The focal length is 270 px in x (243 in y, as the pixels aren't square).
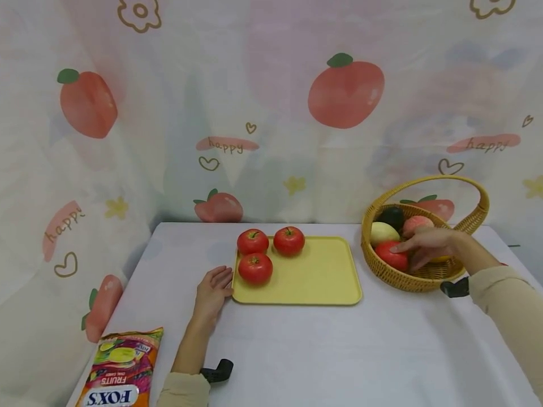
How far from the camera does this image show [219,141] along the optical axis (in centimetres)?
65.8

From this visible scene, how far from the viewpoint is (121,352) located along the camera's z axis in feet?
1.724

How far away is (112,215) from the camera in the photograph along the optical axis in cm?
66.2

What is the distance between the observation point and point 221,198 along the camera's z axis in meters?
0.813

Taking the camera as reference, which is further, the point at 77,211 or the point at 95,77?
the point at 95,77

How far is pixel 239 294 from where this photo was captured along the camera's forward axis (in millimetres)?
655

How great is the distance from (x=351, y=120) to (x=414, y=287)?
443 mm

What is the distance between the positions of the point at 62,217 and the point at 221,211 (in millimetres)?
420

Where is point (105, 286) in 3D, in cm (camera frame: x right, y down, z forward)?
(-37.6, 21.0, 60.0)

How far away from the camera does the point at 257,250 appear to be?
70.8 cm

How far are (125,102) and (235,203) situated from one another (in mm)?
403

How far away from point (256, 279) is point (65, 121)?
0.536 meters

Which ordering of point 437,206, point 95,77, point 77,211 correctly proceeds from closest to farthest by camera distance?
point 77,211 → point 95,77 → point 437,206

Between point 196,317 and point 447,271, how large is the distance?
60.4 centimetres

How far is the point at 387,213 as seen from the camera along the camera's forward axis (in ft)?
2.463

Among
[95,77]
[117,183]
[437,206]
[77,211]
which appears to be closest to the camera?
[77,211]

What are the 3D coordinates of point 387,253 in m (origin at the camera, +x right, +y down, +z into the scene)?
(0.272, 0.130, 0.654)

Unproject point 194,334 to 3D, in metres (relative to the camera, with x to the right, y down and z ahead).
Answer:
(-0.144, 0.272, 0.503)

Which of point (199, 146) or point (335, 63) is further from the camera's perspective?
point (199, 146)

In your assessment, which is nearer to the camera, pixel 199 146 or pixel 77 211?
pixel 77 211

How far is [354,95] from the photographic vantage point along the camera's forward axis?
57.7cm

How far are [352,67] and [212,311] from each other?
0.601m

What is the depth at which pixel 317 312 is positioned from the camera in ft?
2.028
